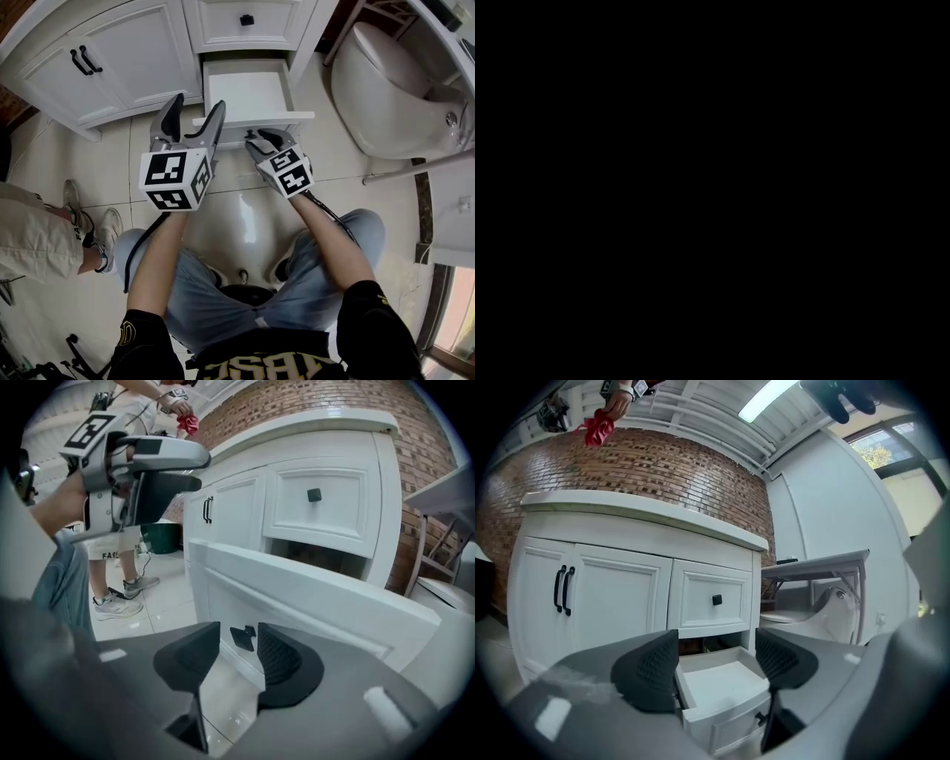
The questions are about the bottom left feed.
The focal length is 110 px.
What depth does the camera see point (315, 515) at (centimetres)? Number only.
21.6
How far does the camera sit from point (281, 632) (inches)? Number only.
2.9
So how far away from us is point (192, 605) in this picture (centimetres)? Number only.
61.0
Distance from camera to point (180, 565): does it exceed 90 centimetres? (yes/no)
yes
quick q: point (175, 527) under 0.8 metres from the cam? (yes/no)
no
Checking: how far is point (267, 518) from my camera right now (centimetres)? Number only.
29.9
